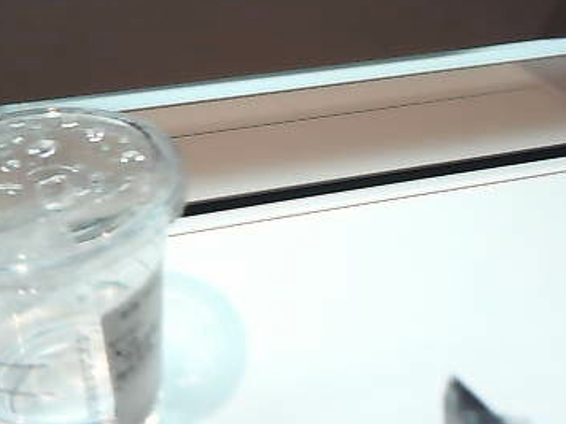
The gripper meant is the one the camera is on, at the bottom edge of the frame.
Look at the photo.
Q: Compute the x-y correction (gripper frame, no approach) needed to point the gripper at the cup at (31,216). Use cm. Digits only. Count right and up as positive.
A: -5.7, -5.9
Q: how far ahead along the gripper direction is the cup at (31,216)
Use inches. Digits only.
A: 4.8
